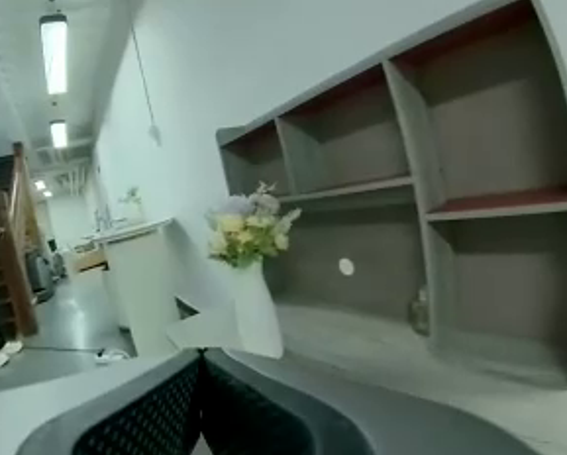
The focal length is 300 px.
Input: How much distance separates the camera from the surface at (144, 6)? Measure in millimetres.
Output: 1350 mm
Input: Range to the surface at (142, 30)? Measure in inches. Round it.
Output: 57 in
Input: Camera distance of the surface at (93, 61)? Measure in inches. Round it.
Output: 93 in
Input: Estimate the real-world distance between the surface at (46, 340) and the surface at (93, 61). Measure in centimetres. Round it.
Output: 276 cm
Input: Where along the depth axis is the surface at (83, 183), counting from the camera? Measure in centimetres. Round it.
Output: 315 cm
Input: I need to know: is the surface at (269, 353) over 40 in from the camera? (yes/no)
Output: No
